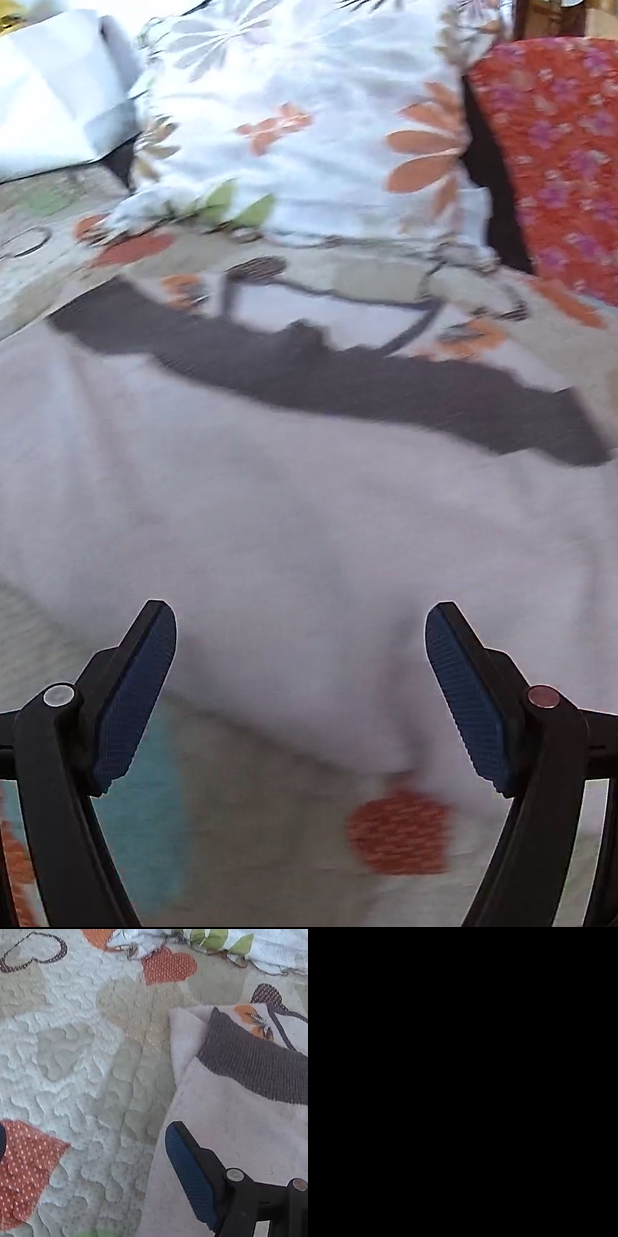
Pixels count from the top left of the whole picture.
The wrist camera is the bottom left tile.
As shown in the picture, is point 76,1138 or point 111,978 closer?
point 76,1138

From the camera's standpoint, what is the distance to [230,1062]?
236mm

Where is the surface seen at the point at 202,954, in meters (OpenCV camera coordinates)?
(0.085, -0.191, 0.342)

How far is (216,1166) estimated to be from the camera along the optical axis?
0.09m

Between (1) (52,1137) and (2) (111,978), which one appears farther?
(2) (111,978)

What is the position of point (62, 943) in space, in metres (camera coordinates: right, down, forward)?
(-0.132, -0.215, 0.319)

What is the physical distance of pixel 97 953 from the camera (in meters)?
0.32

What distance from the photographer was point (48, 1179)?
6.52 inches

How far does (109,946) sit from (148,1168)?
30.4cm

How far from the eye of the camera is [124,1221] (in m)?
0.16

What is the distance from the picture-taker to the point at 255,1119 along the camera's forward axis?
0.703 ft

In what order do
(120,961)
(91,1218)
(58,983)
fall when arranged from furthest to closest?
(120,961) → (58,983) → (91,1218)

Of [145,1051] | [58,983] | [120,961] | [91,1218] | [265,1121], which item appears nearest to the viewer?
[91,1218]

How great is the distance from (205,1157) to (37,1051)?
0.20 m

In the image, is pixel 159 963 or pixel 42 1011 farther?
pixel 159 963

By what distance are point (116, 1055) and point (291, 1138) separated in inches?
7.57

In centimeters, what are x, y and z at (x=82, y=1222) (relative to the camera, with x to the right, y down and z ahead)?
(-4.5, 10.3, 15.5)

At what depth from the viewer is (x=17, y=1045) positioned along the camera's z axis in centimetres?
22.2

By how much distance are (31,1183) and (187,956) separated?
1.144ft

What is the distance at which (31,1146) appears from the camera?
178 mm

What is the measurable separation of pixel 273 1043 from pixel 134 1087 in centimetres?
17.3

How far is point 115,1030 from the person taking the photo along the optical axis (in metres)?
0.25

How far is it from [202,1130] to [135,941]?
27.6 centimetres
